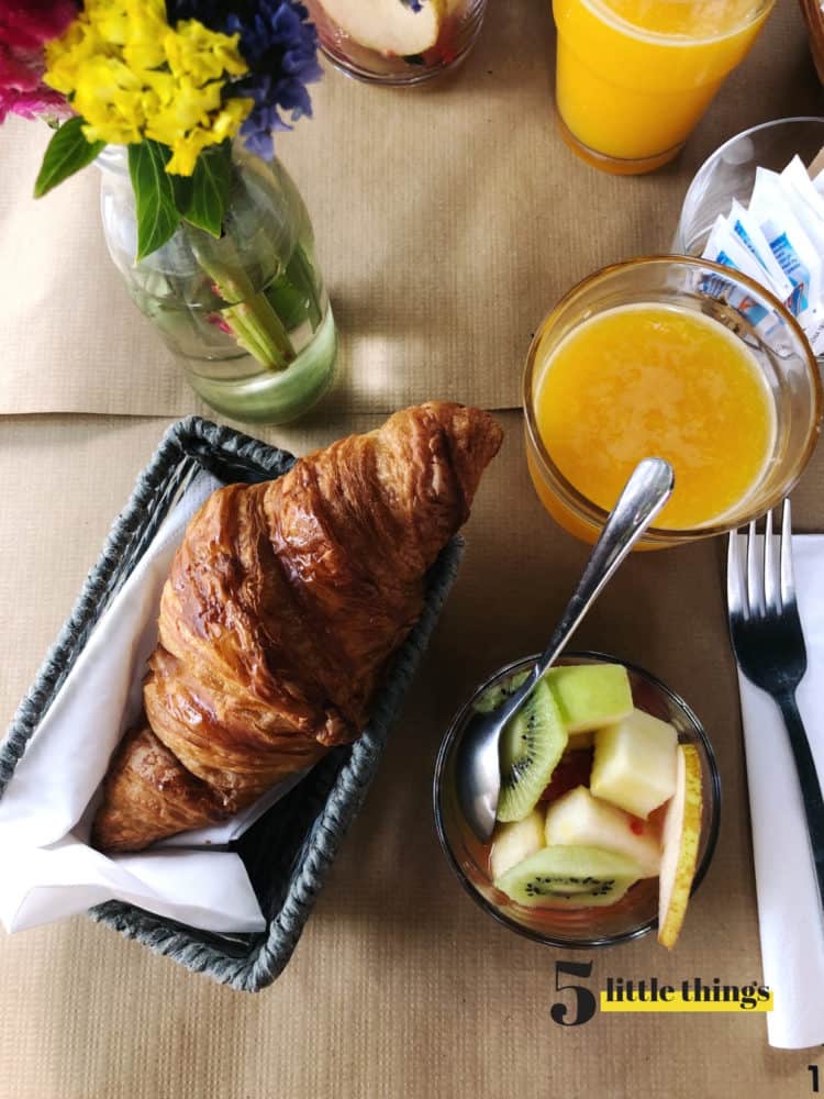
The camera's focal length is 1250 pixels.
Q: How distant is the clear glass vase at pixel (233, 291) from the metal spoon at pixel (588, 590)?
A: Just about 12.8 centimeters.
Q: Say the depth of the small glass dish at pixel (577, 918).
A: It's roughly 37.1 centimeters from the lens.
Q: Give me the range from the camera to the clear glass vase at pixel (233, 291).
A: It's about 33.9 centimeters away.
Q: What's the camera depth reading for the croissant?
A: Roughly 33.7 centimeters.
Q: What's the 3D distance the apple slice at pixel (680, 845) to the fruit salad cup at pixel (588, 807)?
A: That's roughly 2.8 centimeters.
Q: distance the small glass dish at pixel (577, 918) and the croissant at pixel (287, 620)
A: Roughly 12.7 centimeters in a straight line.
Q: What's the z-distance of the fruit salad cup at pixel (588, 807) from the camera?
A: Somewhere near 36.5 centimeters.
